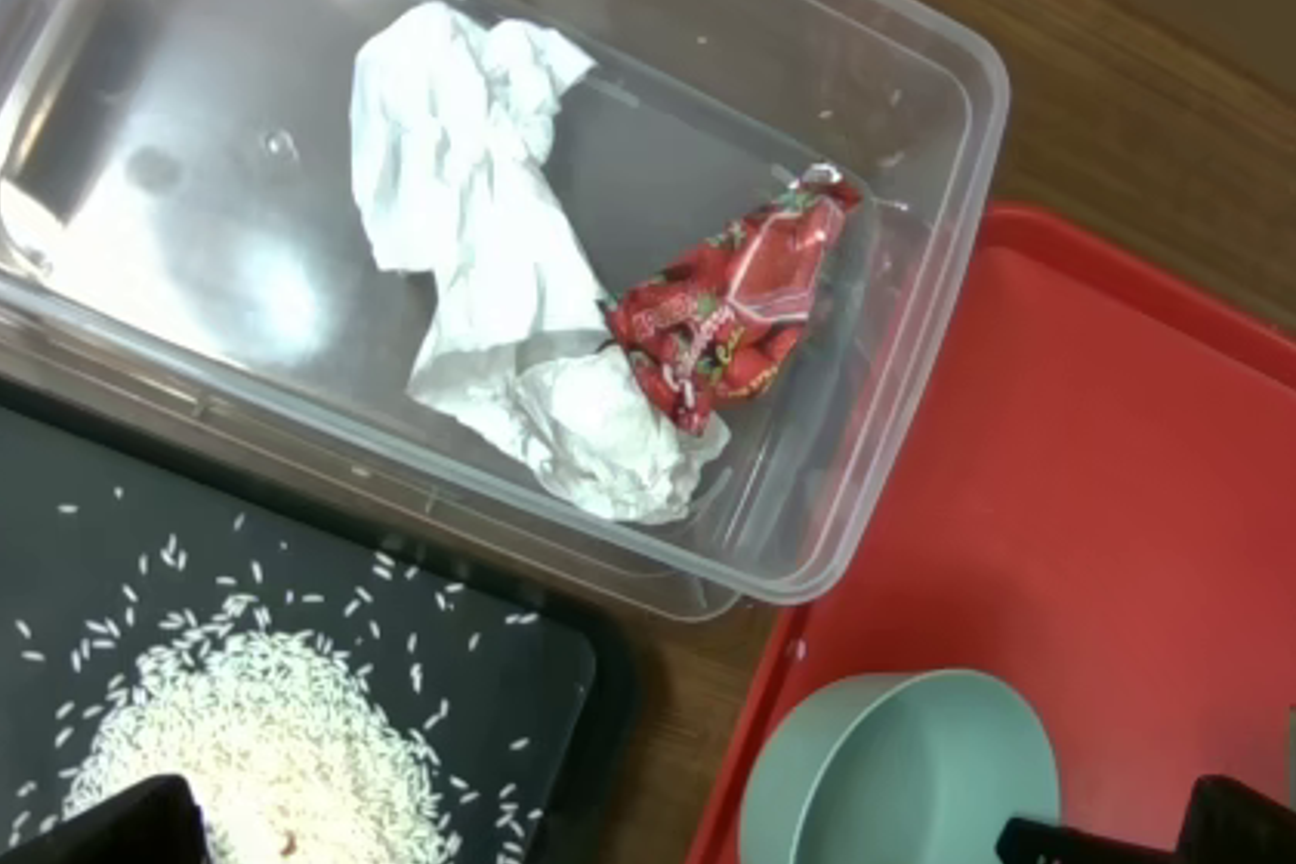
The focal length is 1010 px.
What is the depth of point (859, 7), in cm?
30.4
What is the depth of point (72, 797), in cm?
32.2
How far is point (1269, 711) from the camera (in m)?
0.42
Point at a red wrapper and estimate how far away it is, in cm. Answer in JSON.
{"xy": [708, 322], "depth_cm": 35.4}
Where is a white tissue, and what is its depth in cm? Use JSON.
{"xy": [461, 87], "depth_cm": 33.4}
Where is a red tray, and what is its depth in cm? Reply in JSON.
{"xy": [1186, 532], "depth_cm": 42.0}
